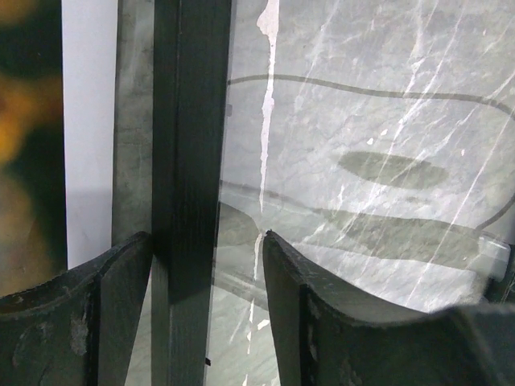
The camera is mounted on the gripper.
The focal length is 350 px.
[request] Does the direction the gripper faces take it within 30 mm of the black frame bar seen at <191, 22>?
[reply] no
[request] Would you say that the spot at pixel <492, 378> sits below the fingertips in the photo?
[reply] yes
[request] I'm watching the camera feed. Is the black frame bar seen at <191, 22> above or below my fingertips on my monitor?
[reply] above
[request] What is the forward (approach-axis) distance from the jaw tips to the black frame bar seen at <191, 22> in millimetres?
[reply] 38 mm
